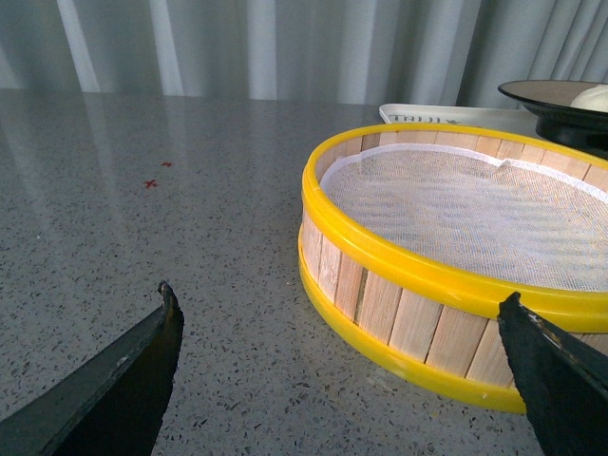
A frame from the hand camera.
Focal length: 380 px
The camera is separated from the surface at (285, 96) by 66.5cm.
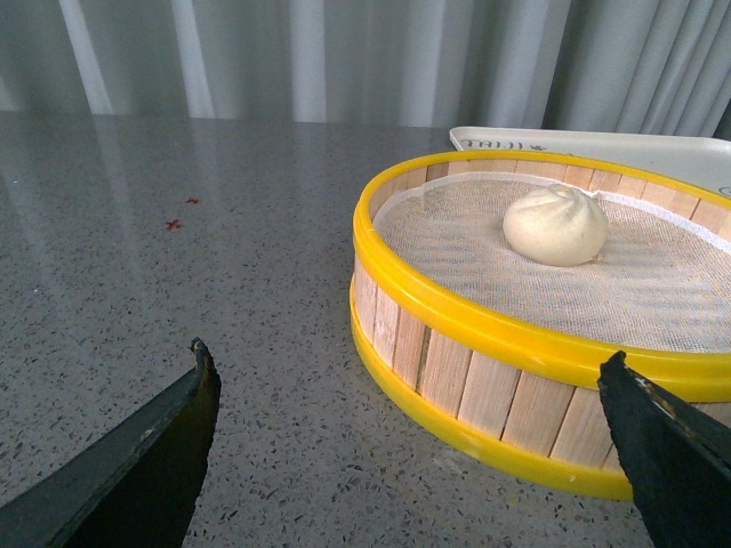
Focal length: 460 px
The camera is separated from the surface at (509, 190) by 33.1cm.
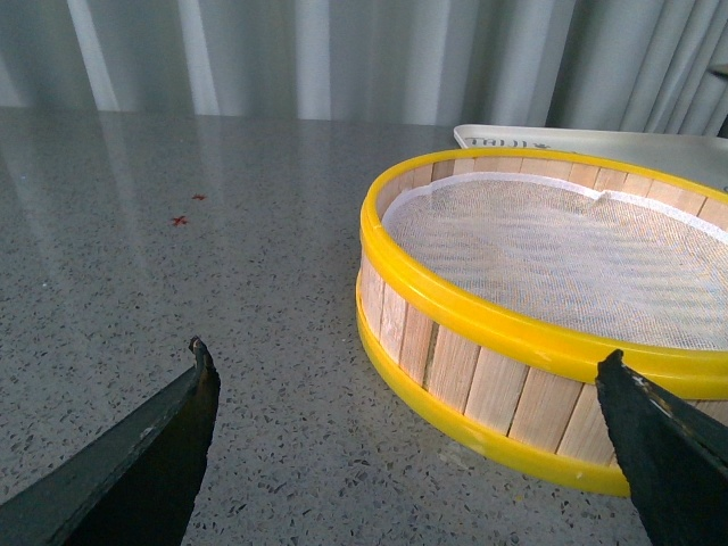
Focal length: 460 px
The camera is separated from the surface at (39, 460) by 17.4cm.
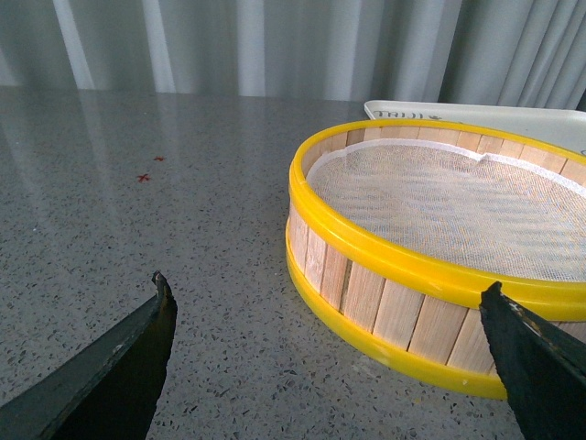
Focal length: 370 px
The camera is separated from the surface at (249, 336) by 19.6cm.
